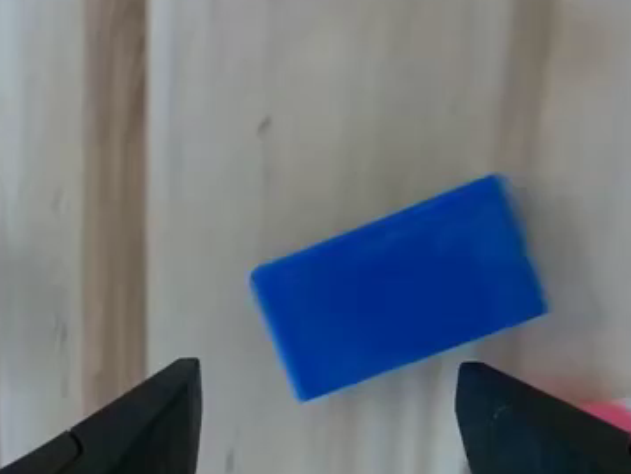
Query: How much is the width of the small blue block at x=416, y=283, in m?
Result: about 0.034 meters
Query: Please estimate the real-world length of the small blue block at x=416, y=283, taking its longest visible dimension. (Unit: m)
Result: about 0.062 meters
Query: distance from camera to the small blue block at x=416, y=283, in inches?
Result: about 5.2 inches
